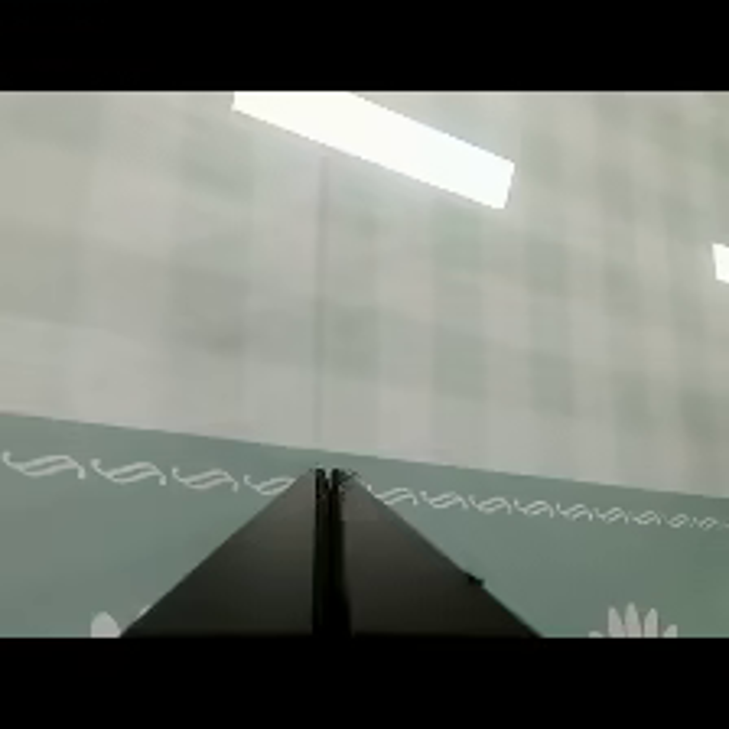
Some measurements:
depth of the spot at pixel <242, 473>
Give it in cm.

35.5 cm or so.

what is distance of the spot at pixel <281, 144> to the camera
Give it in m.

0.402 m or so.

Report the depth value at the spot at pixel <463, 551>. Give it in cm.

42.0 cm, roughly.

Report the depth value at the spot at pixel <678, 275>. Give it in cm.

About 59.0 cm.

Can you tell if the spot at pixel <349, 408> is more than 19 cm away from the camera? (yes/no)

Yes

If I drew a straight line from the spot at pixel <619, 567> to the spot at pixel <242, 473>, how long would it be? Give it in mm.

About 268 mm.

